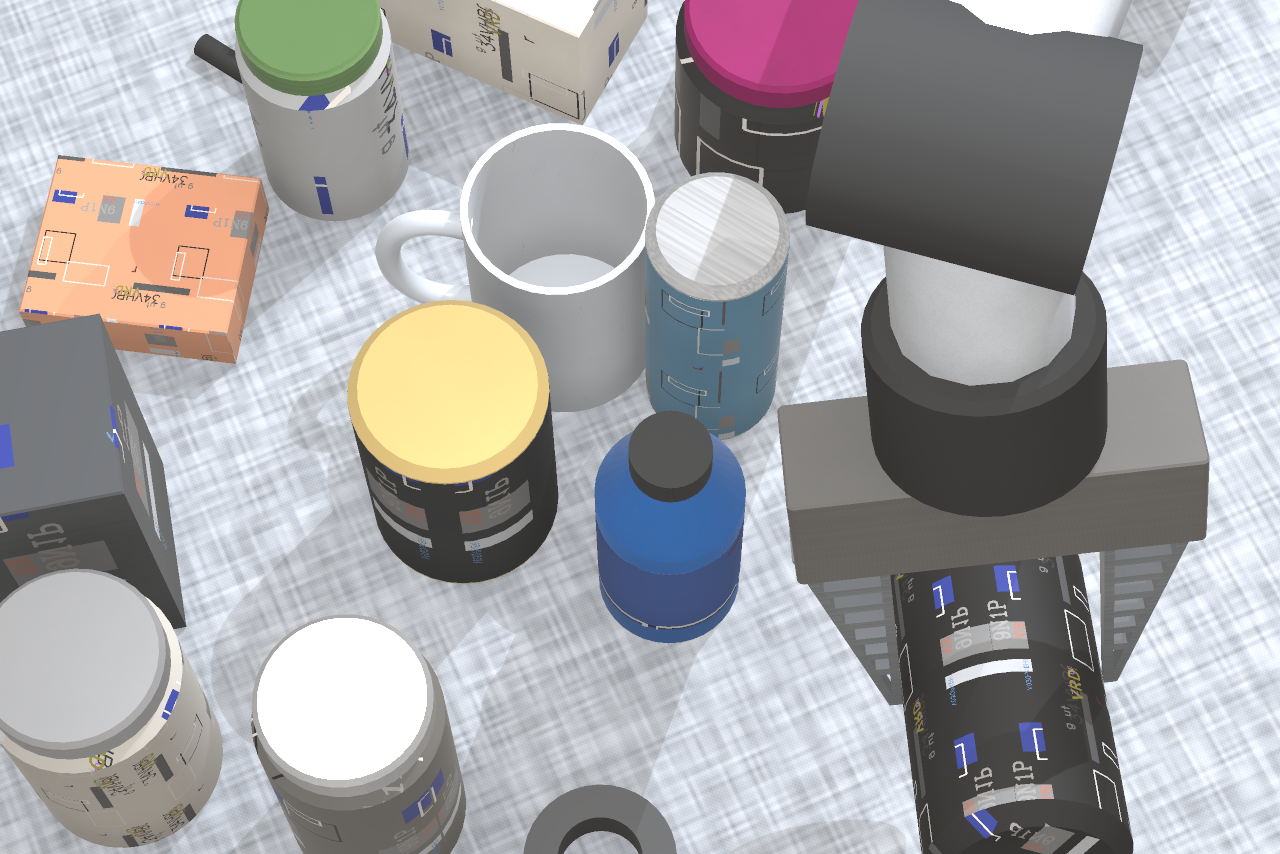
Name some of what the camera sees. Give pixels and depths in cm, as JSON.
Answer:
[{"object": "can", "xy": [456, 439], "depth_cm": 96.7}]

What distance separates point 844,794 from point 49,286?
37.9 centimetres

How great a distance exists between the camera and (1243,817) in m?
1.02

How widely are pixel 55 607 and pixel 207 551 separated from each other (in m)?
0.14

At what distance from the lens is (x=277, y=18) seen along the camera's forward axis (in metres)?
1.03

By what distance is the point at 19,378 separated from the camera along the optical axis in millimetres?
947

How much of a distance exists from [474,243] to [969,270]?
1.093 feet

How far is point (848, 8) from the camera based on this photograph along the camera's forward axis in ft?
3.45

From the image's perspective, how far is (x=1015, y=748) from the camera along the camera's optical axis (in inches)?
33.09

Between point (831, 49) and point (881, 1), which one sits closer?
point (881, 1)

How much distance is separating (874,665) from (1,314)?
1.421ft

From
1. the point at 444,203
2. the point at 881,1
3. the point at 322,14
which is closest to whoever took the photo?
the point at 881,1

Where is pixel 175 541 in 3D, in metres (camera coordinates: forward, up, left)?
(1.069, -0.046, 0.186)

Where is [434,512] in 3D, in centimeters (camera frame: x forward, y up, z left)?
(99.0, -3.2, 7.6)

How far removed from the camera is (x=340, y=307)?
1.11 m

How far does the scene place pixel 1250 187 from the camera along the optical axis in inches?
44.61

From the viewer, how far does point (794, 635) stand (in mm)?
1052

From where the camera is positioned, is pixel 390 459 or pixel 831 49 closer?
pixel 390 459
